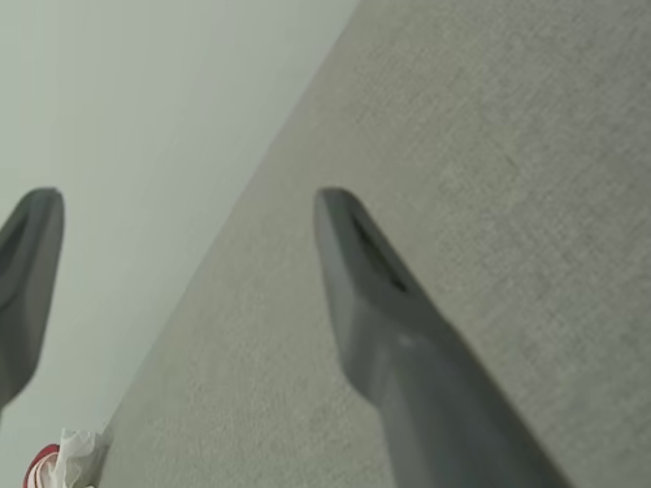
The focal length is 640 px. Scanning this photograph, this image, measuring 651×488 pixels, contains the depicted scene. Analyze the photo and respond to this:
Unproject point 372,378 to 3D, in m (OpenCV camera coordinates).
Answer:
(0.005, 0.017, 0.087)

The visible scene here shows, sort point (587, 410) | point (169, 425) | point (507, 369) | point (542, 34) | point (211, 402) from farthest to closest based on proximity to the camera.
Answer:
point (169, 425)
point (211, 402)
point (542, 34)
point (507, 369)
point (587, 410)

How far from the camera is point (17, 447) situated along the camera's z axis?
952 mm

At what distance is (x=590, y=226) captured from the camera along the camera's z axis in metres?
0.198

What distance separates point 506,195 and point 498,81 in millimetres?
48

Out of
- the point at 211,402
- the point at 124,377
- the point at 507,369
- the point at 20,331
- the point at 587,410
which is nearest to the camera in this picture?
the point at 20,331

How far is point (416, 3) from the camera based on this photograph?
0.326 meters

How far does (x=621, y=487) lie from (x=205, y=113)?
0.540 meters

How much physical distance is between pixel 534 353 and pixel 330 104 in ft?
0.713

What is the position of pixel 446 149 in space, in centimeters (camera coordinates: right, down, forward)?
(4.6, -3.8, 26.2)

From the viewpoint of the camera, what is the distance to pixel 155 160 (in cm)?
66.5

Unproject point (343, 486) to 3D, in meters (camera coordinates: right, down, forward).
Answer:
(0.005, 0.091, 0.259)

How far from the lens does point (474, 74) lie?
0.260 metres

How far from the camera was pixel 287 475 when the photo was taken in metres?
0.294

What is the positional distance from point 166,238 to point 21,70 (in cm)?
25.7

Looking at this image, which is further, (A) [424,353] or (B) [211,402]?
(B) [211,402]

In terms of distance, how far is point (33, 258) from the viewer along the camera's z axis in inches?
3.31

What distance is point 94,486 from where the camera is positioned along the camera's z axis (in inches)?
23.54

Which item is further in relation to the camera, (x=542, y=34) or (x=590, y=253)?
(x=542, y=34)

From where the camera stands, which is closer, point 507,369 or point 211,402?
point 507,369

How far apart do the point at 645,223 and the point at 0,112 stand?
0.600m

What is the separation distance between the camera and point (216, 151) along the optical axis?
671mm

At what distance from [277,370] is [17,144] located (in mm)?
455
